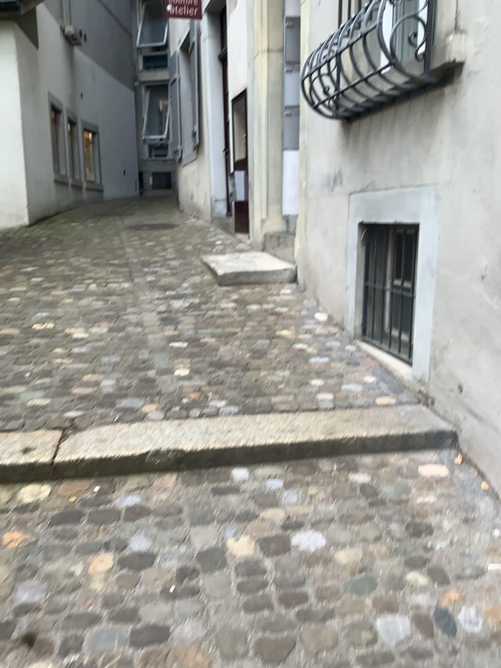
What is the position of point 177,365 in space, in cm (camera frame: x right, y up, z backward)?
(-39, -21, -299)

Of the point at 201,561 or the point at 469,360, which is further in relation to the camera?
the point at 469,360

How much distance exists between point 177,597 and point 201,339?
183 cm

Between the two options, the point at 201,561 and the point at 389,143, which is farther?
the point at 389,143

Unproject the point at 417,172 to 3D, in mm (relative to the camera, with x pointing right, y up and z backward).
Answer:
(812, 746, -2688)

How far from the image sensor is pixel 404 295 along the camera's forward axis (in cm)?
324

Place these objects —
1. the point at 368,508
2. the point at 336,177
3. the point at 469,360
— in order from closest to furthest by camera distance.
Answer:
the point at 368,508
the point at 469,360
the point at 336,177

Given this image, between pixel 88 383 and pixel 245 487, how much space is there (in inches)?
42.0

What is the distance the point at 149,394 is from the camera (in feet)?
8.83

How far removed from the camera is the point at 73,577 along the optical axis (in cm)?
173

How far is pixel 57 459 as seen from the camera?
2.23 metres

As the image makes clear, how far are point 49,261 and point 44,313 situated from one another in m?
1.48

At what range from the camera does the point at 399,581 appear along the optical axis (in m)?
1.75

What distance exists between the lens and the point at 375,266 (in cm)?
344

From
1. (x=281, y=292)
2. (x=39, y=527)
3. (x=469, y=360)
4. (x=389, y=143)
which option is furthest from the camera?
(x=281, y=292)

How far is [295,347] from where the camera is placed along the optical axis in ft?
10.8

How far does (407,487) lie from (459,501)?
19cm

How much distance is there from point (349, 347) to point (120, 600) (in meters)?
2.10

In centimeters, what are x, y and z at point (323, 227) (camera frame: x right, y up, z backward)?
(53, 71, -398)

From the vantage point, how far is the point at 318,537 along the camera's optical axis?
192cm

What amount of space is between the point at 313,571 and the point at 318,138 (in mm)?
3114

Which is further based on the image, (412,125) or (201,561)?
(412,125)

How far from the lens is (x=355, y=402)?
8.80 ft
